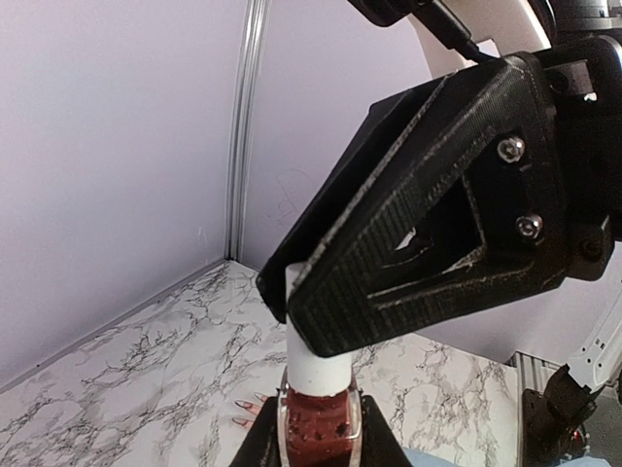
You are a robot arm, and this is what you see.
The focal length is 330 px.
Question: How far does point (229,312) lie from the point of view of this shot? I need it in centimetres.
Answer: Maybe 61 centimeters.

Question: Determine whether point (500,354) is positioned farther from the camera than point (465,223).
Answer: Yes

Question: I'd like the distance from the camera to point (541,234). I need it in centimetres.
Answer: 7 centimeters.

